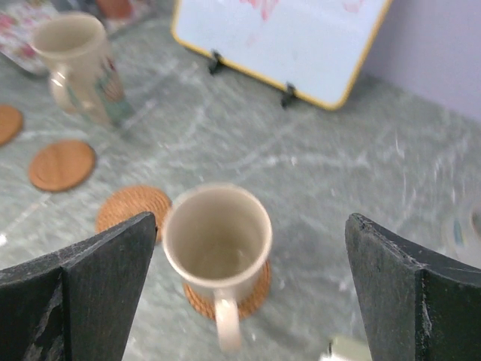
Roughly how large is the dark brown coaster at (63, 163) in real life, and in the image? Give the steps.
Real size ≈ 9.2 cm
Edge pixels: (30, 165), (94, 165)
Size in the image = 94 - 30 = 64 px
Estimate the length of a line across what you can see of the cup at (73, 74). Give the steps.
Real size ≈ 9.3 cm
Edge pixels: (49, 84), (114, 58)
Size in the image = √((114 - 49)² + (84 - 58)²) = 70 px
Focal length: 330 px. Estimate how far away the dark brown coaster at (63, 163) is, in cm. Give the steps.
Depth = focal length × real size / size in the image = 330 × 9.2 / 64 = 47.4 cm
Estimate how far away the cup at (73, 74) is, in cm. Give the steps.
Depth = focal length × real size / size in the image = 330 × 9.3 / 70 = 43.8 cm
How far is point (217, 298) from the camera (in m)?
0.265
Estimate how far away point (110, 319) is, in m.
0.106
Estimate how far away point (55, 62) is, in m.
0.408
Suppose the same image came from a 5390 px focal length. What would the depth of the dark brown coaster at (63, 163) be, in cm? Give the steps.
Depth = focal length × real size / size in the image = 5390 × 9.2 / 64 = 774.8 cm
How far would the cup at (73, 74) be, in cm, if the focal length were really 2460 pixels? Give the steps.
Depth = focal length × real size / size in the image = 2460 × 9.3 / 70 = 326.8 cm
